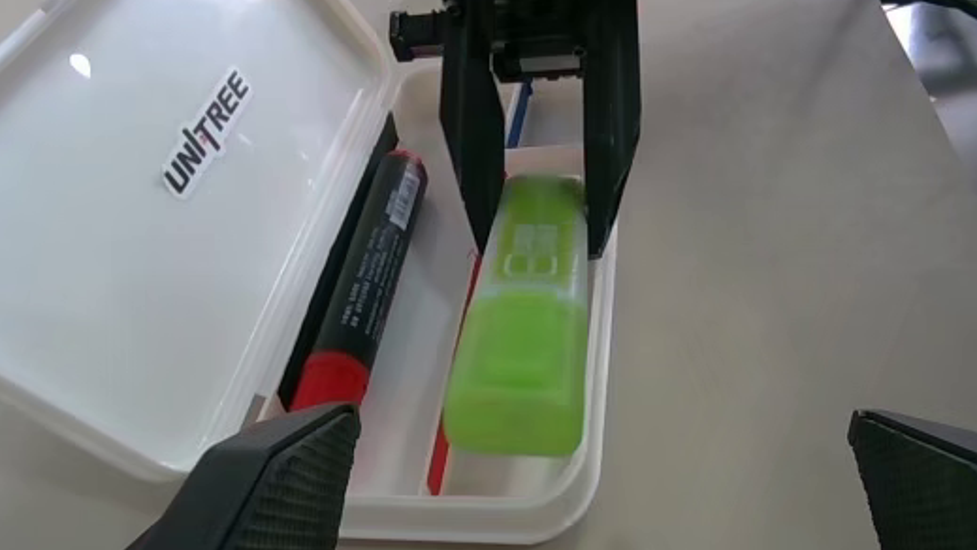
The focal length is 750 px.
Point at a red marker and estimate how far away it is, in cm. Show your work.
Pixel: (356, 281)
Opposite edges: (339, 276), (392, 296)
Apparent size = √((392 − 339)² + (296 − 276)²) = 57 px
Actual size ≈ 1.6 cm
Distance from the camera = focal length × actual size ÷ apparent size = 750 × 1.6 ÷ 57 = 21.1 cm
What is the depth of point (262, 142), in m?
0.23
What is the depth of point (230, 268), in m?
0.21
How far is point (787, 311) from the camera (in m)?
0.21
